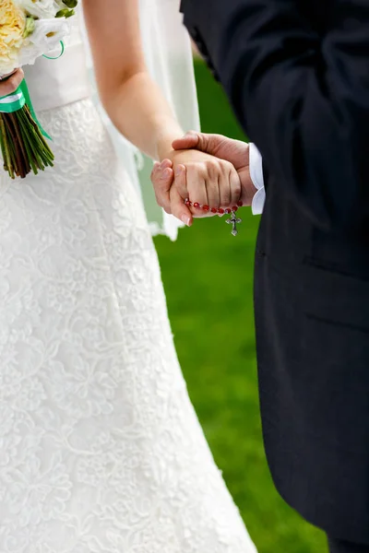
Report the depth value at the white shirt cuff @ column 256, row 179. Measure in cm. 150.1cm
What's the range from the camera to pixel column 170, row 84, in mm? 1905mm
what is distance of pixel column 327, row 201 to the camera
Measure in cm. 112.9cm
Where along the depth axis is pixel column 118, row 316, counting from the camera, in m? 1.593m
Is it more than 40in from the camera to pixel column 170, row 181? Yes
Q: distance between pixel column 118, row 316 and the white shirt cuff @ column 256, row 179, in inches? 9.7in
